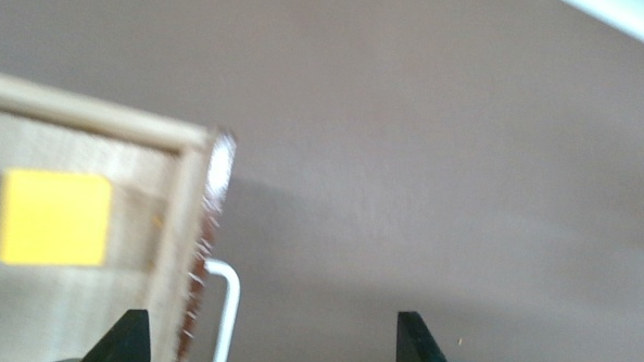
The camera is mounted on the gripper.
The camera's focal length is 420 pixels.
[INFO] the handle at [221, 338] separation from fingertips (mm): 271
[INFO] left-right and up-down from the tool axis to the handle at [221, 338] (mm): left: 67, down: 119
